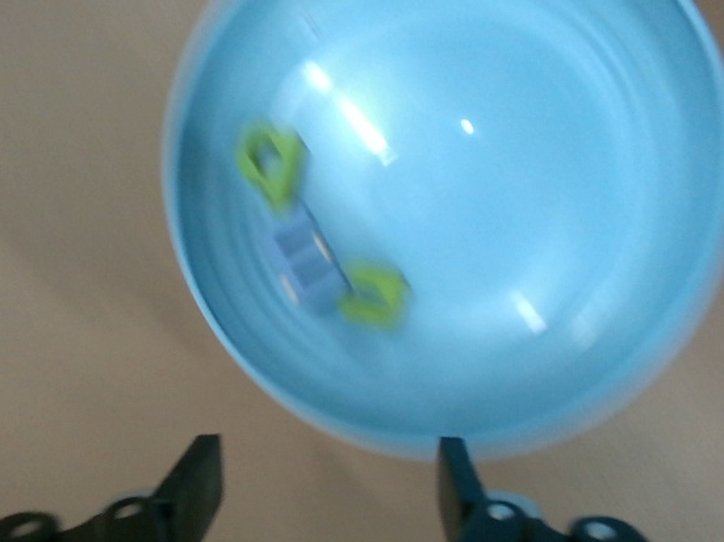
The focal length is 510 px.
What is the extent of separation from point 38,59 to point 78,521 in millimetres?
204

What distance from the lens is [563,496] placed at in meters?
0.21

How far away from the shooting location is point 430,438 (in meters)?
0.19

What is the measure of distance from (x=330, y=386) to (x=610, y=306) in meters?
0.11

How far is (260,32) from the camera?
0.19m

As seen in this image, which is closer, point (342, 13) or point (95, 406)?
point (342, 13)

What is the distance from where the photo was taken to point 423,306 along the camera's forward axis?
0.668 ft

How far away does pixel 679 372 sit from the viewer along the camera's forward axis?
203mm

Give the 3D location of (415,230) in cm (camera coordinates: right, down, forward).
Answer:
(2.1, -1.6, 20.2)

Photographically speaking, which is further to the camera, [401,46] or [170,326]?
[170,326]

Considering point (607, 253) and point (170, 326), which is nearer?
point (607, 253)

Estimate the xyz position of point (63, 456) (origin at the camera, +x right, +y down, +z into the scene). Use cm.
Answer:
(-13.6, 8.4, 22.8)

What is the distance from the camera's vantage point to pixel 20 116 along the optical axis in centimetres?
21.2

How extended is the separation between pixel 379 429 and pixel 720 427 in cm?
14.0

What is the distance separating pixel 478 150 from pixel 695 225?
0.266ft

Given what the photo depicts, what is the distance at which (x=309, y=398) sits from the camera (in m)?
0.19

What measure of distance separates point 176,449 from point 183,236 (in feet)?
0.33

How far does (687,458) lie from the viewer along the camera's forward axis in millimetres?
207

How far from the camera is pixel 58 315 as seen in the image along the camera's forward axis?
220 millimetres

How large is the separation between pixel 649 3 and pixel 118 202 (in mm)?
214

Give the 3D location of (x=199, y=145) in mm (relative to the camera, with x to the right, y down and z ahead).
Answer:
(-61, -47, 192)
